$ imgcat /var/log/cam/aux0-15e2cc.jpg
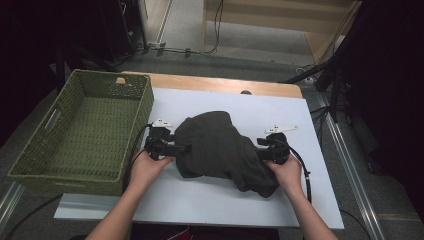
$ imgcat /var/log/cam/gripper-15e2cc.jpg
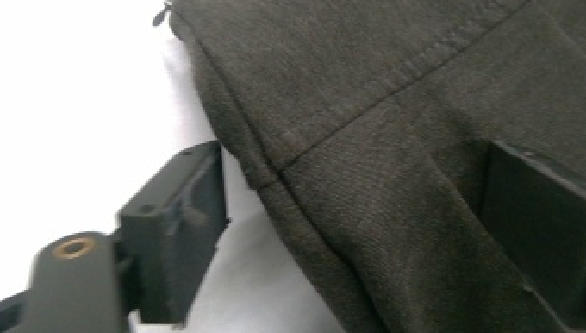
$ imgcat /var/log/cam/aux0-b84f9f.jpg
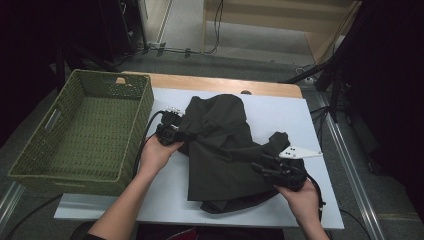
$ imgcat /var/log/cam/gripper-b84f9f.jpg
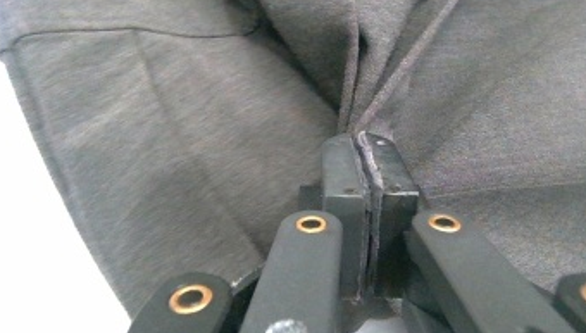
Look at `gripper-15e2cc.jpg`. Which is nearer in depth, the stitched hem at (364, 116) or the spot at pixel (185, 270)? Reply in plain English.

Between the spot at pixel (185, 270) and the stitched hem at (364, 116), the nearer to the camera turns out to be the spot at pixel (185, 270).

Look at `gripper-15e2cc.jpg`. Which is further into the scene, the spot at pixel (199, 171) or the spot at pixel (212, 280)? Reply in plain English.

In terms of distance to the camera, between the spot at pixel (199, 171) and the spot at pixel (212, 280) the larger belongs to the spot at pixel (212, 280).

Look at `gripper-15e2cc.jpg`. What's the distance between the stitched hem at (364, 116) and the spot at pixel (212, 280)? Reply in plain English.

The straight-line distance between the stitched hem at (364, 116) and the spot at pixel (212, 280) is 7.9 cm.

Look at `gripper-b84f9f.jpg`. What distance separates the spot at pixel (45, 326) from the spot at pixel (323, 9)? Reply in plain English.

The distance from the spot at pixel (45, 326) to the spot at pixel (323, 9) is 15.1 cm.

